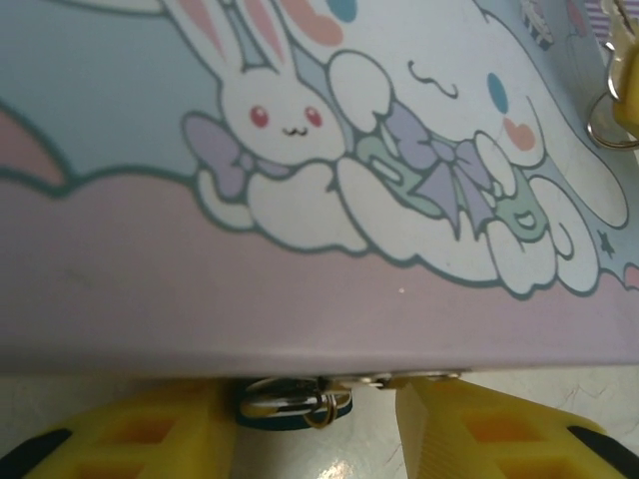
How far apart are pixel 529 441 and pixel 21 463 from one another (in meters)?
0.075

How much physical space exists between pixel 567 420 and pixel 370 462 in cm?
6.8

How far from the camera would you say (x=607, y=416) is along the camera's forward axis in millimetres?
203

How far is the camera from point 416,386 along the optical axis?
0.079 metres

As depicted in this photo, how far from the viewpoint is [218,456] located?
0.246 ft

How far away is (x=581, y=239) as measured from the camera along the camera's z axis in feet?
0.234

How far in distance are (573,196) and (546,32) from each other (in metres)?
0.040

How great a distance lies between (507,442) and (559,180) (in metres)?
0.048

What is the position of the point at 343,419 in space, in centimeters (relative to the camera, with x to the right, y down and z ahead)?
(0.9, 5.4, 11.7)

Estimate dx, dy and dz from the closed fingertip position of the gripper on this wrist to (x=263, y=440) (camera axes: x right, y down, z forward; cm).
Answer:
(-1.4, 1.7, 0.9)

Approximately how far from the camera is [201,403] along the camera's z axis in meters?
0.072

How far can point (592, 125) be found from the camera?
0.088 m

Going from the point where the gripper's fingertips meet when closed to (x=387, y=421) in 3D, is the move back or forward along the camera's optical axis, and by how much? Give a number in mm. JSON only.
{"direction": "forward", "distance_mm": 32}

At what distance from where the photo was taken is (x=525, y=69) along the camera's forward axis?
0.076 metres

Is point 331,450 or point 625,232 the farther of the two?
point 331,450

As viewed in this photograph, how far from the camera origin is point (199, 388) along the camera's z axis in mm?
79

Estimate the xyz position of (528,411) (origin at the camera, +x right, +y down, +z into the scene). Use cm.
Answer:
(3.8, 3.0, 6.8)

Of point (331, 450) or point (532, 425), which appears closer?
point (532, 425)

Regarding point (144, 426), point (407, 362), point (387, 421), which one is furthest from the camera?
point (387, 421)

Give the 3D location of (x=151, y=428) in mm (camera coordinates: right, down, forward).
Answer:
(-30, 34, 71)

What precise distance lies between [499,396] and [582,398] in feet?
0.538

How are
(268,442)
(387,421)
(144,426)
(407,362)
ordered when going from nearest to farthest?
(407,362), (144,426), (268,442), (387,421)

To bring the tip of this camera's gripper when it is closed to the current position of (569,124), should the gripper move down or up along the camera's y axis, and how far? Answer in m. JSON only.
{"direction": "up", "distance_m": 0.060}

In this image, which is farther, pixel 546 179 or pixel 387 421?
pixel 387 421

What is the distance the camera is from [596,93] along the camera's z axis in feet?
0.306

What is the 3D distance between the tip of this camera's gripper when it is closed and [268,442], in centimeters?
2.4

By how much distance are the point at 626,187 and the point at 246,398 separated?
10.1cm
